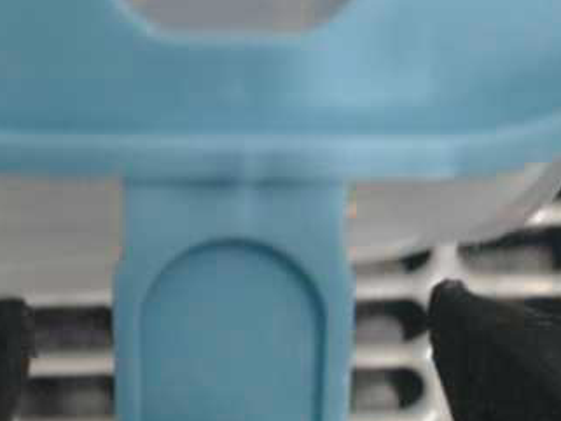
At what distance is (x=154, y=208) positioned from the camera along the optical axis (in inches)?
4.46

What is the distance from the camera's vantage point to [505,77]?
0.361ft

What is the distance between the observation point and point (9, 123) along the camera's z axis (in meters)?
0.11

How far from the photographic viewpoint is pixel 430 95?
0.364ft

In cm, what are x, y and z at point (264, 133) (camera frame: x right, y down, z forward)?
(-0.2, -0.8, 11.1)

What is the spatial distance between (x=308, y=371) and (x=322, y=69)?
0.105 ft

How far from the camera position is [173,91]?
0.368ft

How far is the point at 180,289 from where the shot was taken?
11.8 cm

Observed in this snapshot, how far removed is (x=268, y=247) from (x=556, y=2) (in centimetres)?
3.7

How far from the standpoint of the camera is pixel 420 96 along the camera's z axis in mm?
111

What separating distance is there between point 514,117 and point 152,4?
0.123 feet

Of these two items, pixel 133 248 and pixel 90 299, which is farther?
pixel 90 299

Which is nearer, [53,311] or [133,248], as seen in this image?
[133,248]

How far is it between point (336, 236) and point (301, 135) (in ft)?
0.04

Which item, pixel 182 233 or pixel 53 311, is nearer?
pixel 182 233

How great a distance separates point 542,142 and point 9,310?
0.247 ft

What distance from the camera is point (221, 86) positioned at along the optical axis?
0.11m

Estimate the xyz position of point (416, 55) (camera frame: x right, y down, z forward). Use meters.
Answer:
(0.013, -0.015, 0.111)

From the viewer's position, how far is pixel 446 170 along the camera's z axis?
110mm

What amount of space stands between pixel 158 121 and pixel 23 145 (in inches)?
0.53

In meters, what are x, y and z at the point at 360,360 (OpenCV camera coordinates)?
(0.015, 0.028, 0.210)
